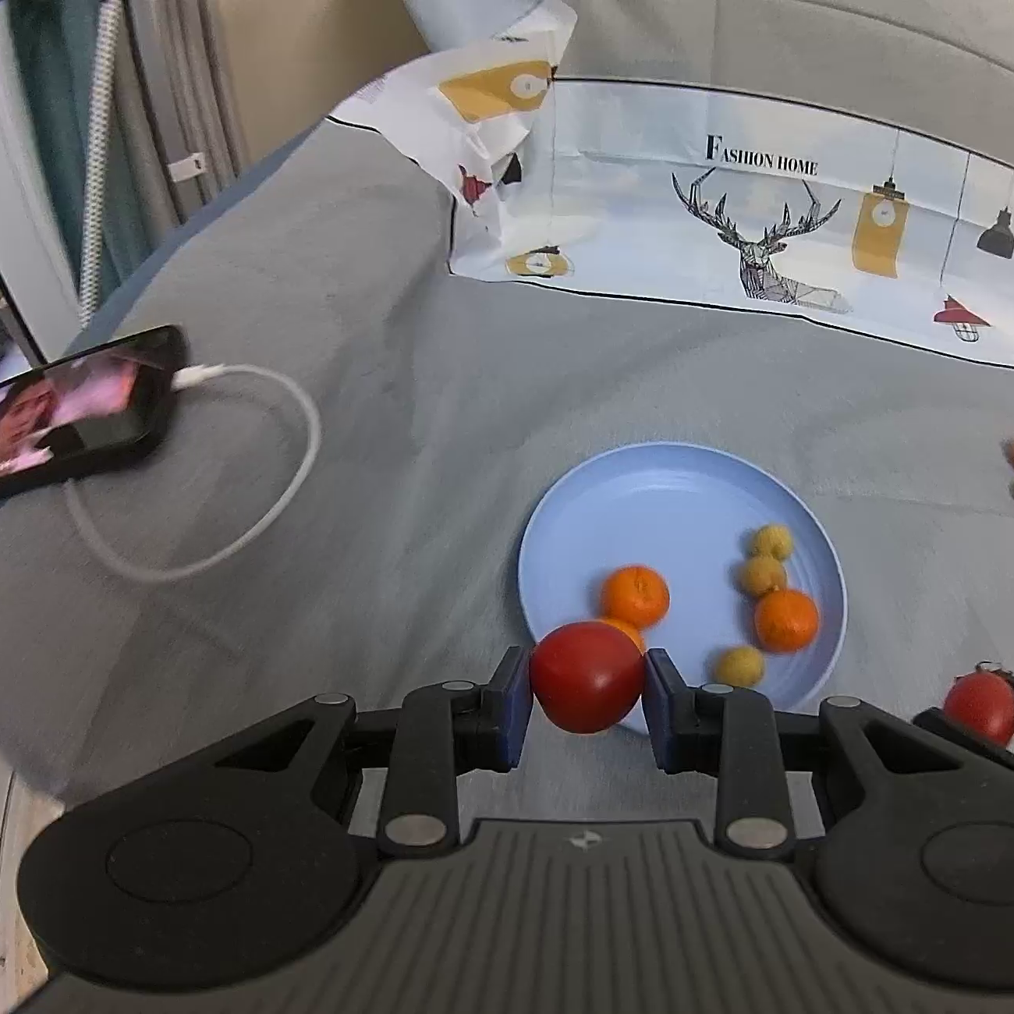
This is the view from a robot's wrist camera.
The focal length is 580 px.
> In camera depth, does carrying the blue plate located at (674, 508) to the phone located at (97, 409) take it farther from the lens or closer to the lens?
closer
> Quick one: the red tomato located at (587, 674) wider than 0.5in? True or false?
true
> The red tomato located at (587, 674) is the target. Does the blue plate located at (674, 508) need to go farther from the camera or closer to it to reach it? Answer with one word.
closer
